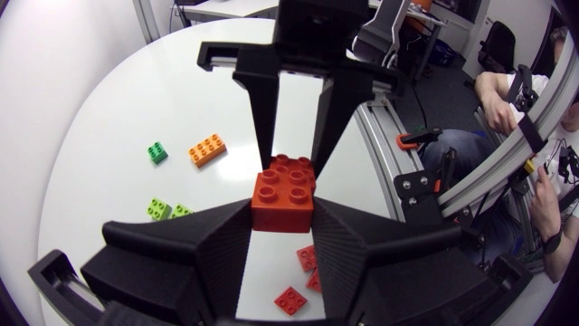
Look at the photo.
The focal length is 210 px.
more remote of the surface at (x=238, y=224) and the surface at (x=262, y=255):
surface at (x=262, y=255)
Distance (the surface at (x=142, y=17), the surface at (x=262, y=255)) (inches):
37.4
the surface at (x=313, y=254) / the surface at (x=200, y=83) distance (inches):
17.9
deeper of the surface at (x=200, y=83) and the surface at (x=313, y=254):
surface at (x=200, y=83)
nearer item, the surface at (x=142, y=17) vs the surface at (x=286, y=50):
surface at (x=286, y=50)
